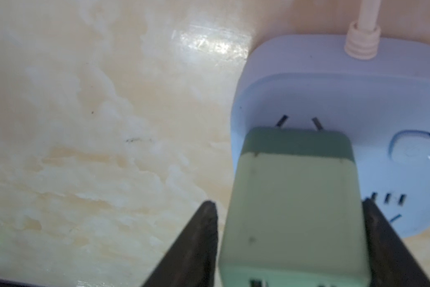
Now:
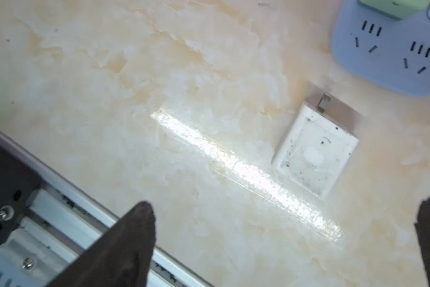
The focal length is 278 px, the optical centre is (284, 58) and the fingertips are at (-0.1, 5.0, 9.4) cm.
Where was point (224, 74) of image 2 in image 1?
[144, 211]
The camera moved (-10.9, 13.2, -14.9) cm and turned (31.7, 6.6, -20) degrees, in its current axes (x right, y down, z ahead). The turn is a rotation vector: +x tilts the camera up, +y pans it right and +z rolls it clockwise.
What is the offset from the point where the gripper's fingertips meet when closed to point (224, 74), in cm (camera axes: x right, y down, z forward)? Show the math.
Same point in image 1: (144, 211)
Lens distortion: small
Without the rotation = (144, 211) rotated by (-31.7, -6.6, 20) degrees = (-140, 441)
Disparity in y = 441 − 74 = 367 px
Pixels from centre = 441 − 58 = 383 px
Depth = (focal length × move down − pixels from centre × move ahead) ÷ disparity = (278 × 13.2 − 383 × (-14.9)) ÷ 367 = (3669.6 − (-5706.7)) ÷ 367 = 9376.3 ÷ 367 = 25.5 cm
Right of the camera = (x − centre x) × depth ÷ focal length = (224 − 284) × 25.5 ÷ 278 = -5.5 cm
Down from the camera = (y − centre y) × depth ÷ focal length = (74 − 58) × 25.5 ÷ 278 = 1.5 cm
Offset = (right, down, depth) − fingertips = (-5.5, 1.5, 25.5) − (-0.1, 5.0, 9.4) = (-5.4, -3.5, 16.1) cm
Between the fingers? no
